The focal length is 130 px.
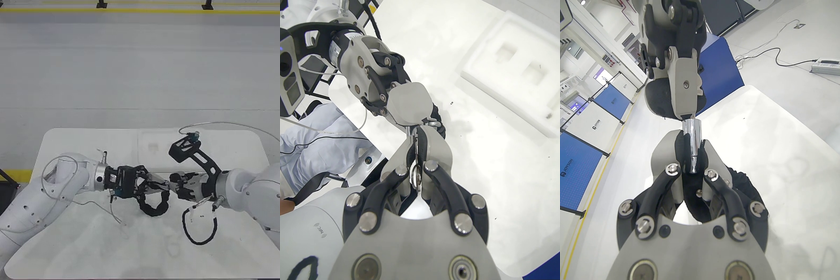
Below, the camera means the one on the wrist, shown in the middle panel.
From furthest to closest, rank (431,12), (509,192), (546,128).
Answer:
1. (431,12)
2. (509,192)
3. (546,128)

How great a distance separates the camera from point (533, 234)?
1.127 ft

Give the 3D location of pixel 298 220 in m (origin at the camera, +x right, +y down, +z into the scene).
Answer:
(-0.288, 0.193, 0.285)

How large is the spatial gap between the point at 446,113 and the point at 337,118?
0.585m

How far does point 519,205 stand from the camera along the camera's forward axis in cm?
35.4

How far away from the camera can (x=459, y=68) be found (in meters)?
0.383

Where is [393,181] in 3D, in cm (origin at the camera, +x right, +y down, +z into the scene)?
(-1.6, 2.6, 7.9)

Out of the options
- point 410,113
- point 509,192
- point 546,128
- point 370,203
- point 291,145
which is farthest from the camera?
point 291,145

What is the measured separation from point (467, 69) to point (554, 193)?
1.387 ft

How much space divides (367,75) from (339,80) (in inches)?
19.67

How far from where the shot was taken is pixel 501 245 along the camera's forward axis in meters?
0.370

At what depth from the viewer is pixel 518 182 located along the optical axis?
35.4 centimetres

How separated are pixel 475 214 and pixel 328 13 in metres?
0.259

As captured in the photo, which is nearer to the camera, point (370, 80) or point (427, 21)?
point (370, 80)

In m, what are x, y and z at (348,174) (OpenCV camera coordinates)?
(-0.472, 0.226, 0.842)

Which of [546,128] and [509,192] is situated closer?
[546,128]

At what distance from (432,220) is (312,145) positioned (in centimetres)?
80.3

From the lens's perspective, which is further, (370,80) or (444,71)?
(444,71)

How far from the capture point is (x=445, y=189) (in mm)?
72

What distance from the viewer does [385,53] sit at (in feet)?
0.408

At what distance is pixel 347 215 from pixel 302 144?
0.826 metres

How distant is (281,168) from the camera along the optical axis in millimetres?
588

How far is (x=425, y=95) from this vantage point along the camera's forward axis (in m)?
0.148
